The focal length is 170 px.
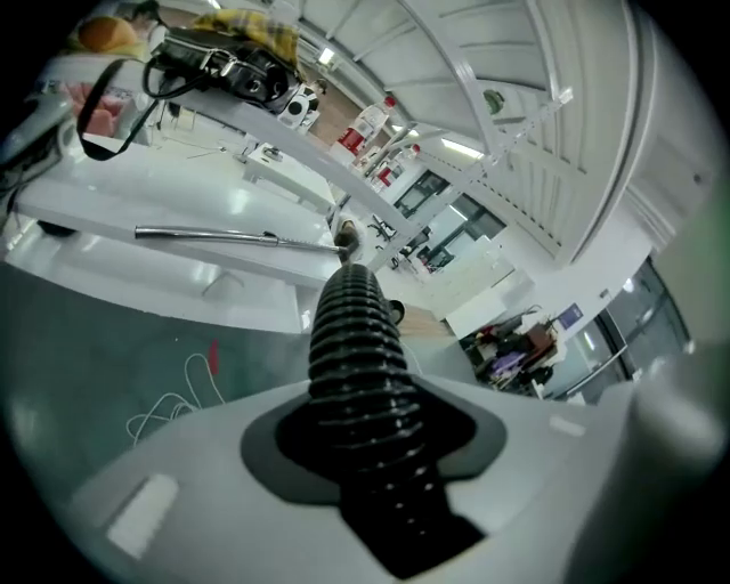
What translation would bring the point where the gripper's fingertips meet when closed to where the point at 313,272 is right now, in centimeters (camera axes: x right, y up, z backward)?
(-22.7, 13.0, -52.4)

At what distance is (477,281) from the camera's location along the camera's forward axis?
289.5 cm

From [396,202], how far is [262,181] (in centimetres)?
534.6

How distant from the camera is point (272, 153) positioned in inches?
32.54

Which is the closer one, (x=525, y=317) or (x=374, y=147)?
(x=525, y=317)

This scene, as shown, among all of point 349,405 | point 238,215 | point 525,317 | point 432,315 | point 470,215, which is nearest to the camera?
point 349,405

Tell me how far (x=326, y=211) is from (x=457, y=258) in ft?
9.87

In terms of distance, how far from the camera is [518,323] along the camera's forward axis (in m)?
2.29

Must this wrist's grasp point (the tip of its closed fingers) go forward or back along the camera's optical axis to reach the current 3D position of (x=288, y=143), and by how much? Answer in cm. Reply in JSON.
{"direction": "forward", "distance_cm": 15.5}

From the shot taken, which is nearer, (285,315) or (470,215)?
(285,315)

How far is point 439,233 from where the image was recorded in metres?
4.31

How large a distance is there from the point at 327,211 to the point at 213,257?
808 millimetres

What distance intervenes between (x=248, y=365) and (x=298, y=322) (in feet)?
1.51

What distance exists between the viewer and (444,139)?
2.37 m

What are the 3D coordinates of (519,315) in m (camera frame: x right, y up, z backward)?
(2.538, -0.399, -2.375)

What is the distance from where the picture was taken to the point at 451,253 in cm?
407.7

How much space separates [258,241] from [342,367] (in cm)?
59.1

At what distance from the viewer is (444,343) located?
225.9 centimetres

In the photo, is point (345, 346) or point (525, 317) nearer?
point (345, 346)

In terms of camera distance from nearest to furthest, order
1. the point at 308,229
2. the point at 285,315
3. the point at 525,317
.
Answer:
the point at 308,229 → the point at 285,315 → the point at 525,317

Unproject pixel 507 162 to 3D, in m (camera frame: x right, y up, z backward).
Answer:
(2.223, 2.116, -1.944)

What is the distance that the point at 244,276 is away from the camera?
904 millimetres

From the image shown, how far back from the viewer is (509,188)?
2.52 m

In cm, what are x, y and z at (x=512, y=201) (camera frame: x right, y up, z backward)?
(301.5, 193.1, -277.0)

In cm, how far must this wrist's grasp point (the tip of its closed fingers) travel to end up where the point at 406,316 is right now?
218.5

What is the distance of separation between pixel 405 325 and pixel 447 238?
3223 mm

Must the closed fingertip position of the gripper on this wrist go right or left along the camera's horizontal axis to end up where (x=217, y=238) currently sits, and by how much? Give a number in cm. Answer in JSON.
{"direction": "left", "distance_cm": 46.0}
